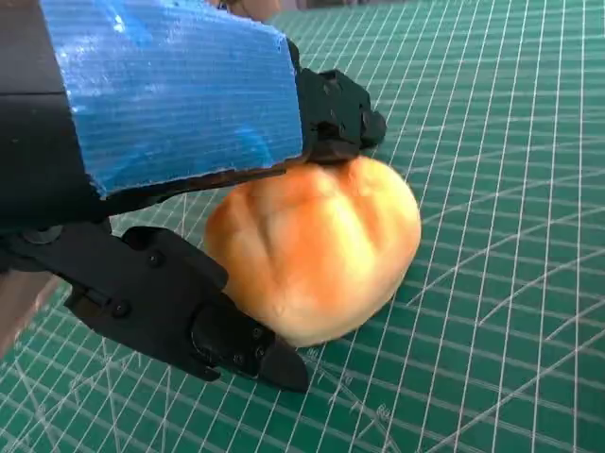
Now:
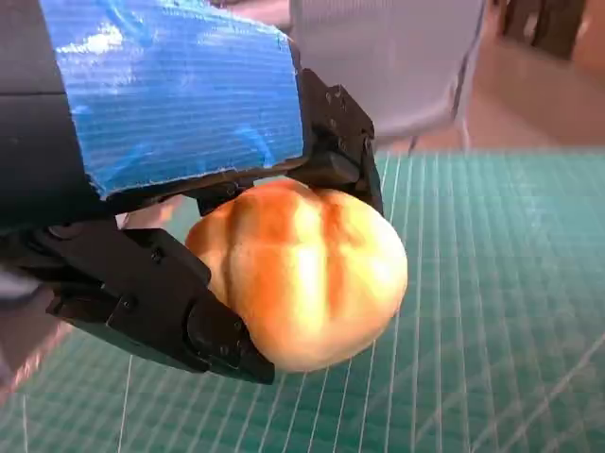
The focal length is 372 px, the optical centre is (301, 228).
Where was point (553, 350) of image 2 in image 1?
out of view
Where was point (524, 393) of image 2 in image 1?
out of view
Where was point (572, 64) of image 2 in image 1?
out of view
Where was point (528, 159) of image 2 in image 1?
out of view
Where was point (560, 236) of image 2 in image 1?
out of view
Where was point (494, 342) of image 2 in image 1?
[591, 221]
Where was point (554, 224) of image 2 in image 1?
out of view
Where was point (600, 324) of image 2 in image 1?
out of view
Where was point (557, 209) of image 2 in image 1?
out of view
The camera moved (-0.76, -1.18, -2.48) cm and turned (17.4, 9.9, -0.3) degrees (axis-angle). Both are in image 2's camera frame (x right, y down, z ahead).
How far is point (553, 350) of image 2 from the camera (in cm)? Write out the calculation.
Same point in image 1: out of view, so can't triangulate
Depth ≈ 16.0 cm
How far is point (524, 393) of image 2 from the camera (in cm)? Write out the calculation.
Same point in image 1: out of view, so can't triangulate
Depth ≈ 14.8 cm
